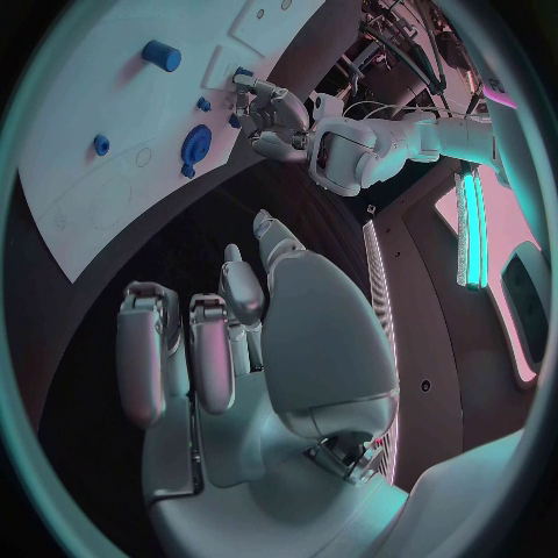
Query: Not the pixel distance, the real one: how far is the point at <180, 162> from the point at <199, 179>? Tell me briefly.
Result: The distance is about 0.13 m.
Query: Not the pixel distance, the real one: how far is the point at <384, 191> from the point at <409, 299>? Tell me briefly.
Result: The distance is about 1.79 m.
Query: Not the pixel distance, the real one: how far is the point at <177, 127> from the point at <379, 201>? Tell me briefly.
Result: The distance is about 3.16 m.
Query: What's the distance from my viewpoint to the point at <379, 201>? Tell me briefly.
Result: 2.36 m or so.
Query: Which is the more distant of the point at <180, 162> and the point at <384, 191>? Tell me briefly.
Result: The point at <384, 191> is farther.
